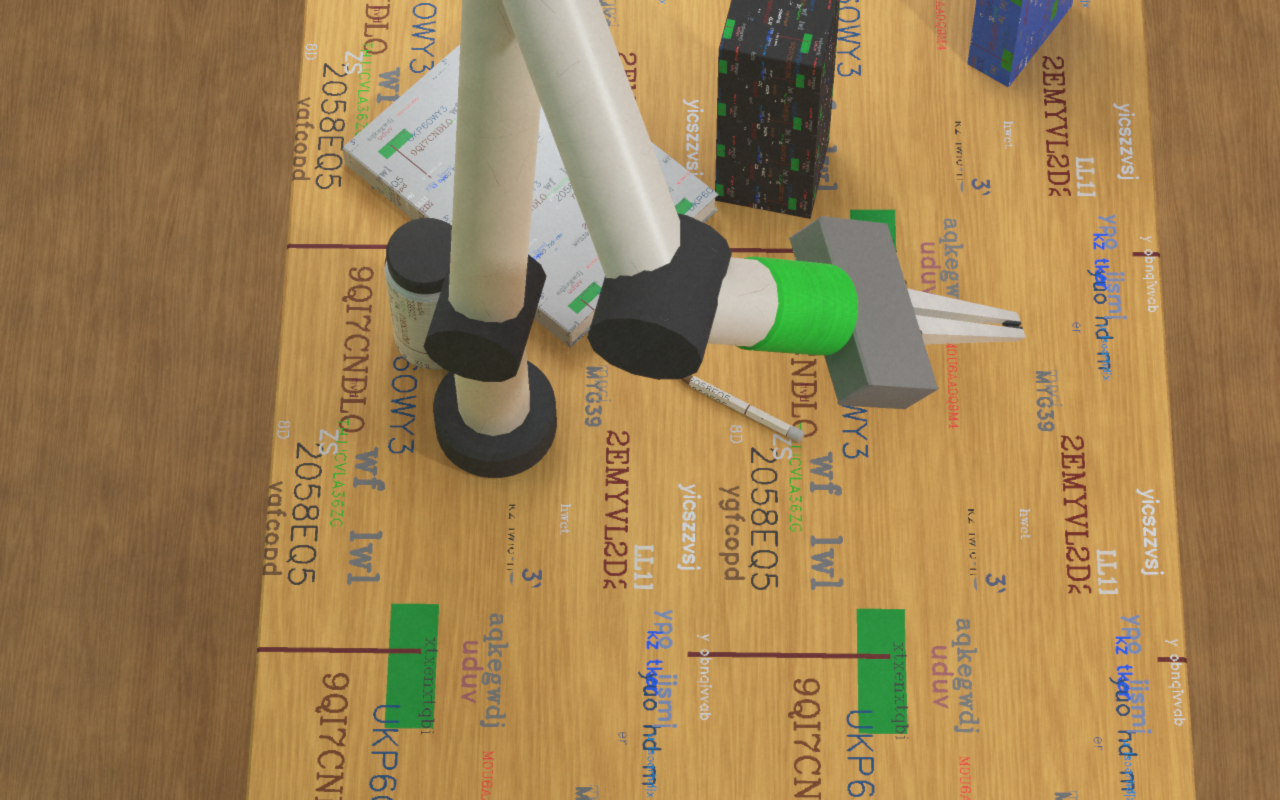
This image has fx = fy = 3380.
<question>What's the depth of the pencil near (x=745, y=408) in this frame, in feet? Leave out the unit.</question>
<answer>8.1</answer>
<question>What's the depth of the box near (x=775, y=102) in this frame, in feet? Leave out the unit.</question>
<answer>7.9</answer>
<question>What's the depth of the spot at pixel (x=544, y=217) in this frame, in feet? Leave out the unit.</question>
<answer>8.2</answer>
